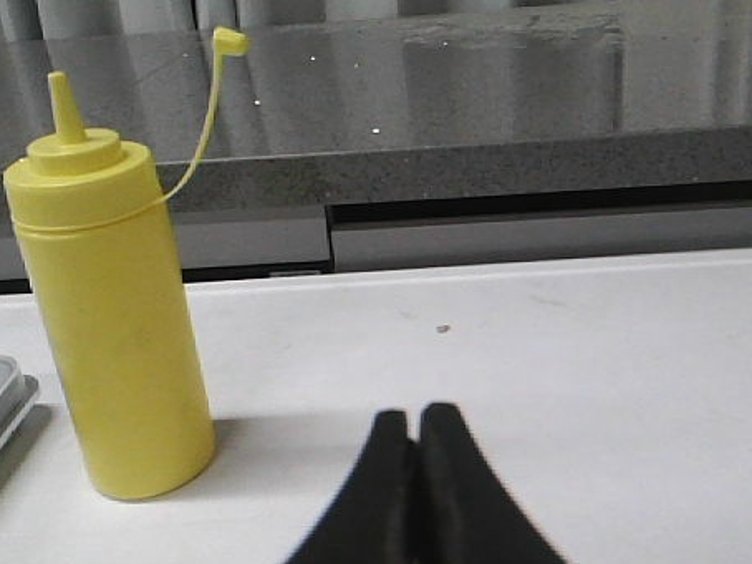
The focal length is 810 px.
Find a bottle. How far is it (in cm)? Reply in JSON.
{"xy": [91, 219], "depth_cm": 33.7}
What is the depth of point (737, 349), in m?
0.482
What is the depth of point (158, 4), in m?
1.136
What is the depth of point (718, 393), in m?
0.443
